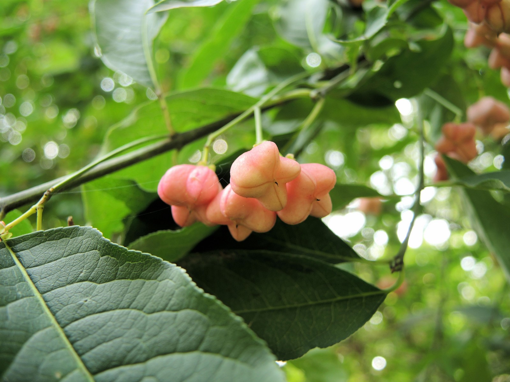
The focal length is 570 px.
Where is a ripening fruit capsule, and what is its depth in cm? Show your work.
Pixel: (239, 214)
Endpoints: (209, 204), (274, 225)
Apparent span = √((274 − 209)² + (225 − 204)²) = 68 px
Physical span ≈ 1.4 cm
Distance from the camera = focal length × physical span / apparent span = 570 × 1.4 / 68 = 11.7 cm
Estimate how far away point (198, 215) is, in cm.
12.2
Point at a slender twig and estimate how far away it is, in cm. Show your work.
Pixel: (415, 206)
Endpoints: (400, 270), (418, 105)
Apparent span = √((418 − 400)² + (270 − 105)²) = 166 px
Physical span ≈ 4.3 cm
Distance from the camera = focal length × physical span / apparent span = 570 × 4.3 / 166 = 14.8 cm
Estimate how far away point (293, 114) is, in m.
0.17
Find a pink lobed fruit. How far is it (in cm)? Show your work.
Pixel: (264, 175)
Endpoints: (232, 163), (285, 183)
Apparent span = √((285 − 232)² + (183 − 163)²) = 57 px
Physical span ≈ 1.1 cm
Distance from the camera = focal length × physical span / apparent span = 570 × 1.1 / 57 = 11.0 cm
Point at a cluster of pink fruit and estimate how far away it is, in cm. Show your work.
Pixel: (249, 193)
Endpoints: (160, 197), (333, 185)
Apparent span = √((333 − 160)² + (197 − 185)²) = 173 px
Physical span ≈ 3.4 cm
Distance from the camera = focal length × physical span / apparent span = 570 × 3.4 / 173 = 11.2 cm
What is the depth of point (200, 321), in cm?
9.3
